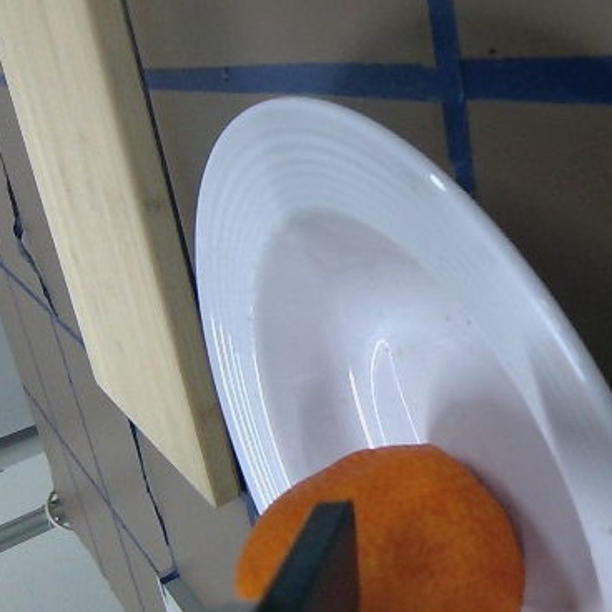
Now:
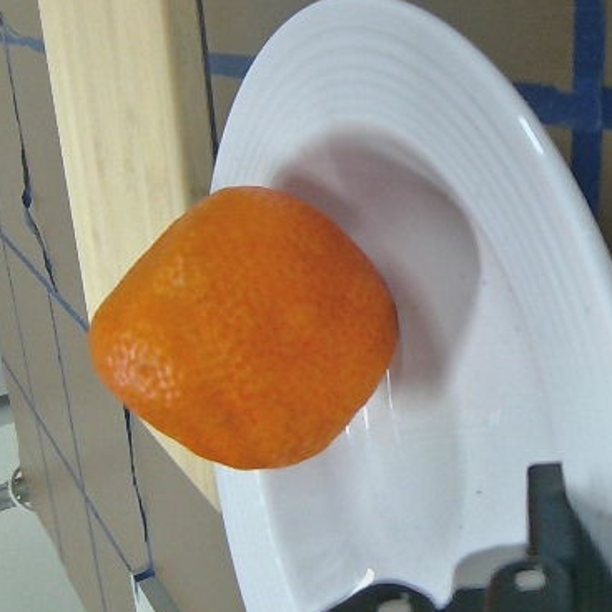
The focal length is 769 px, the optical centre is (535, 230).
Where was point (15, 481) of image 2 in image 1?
[51, 504]
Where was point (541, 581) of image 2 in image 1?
moved
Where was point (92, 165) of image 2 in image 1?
[62, 190]
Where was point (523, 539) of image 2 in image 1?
moved
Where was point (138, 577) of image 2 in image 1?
[165, 580]
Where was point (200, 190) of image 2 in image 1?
[152, 202]
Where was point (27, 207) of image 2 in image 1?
[19, 237]
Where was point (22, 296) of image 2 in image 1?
[29, 325]
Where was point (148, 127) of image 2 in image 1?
[101, 146]
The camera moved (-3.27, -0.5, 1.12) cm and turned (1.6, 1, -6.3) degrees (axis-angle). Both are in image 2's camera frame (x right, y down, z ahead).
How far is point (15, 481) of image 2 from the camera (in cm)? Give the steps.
Same point in image 1: (51, 504)
Lens distortion: small
Without the rotation = (51, 504) rotated by (-1.6, -1, 6.3) degrees = (-2, 475)
Disparity in x = -2 − 15 = -17 px
Pixels from centre = -2 − 535 = -537 px
Depth = (focal length × move right − pixels from centre × move ahead) / disparity = (769 × (-3.27) − (-537) × 1.12) / (-17) = (-2514.63 − (-601.44)) / (-17) = -1913.19 / (-17) = 112.5 cm
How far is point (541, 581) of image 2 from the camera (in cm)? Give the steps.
Same point in image 1: it moved, so can't triangulate
Estimated depth ≈ 10.9 cm
